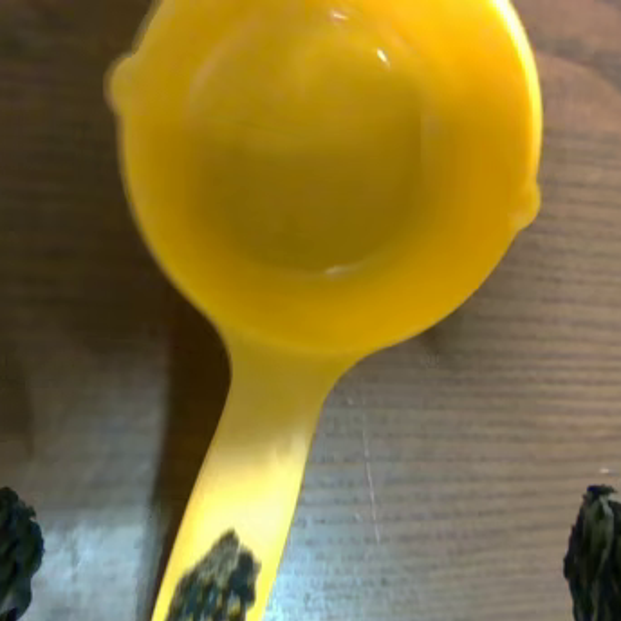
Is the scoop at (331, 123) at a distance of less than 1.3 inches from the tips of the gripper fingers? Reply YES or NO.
NO
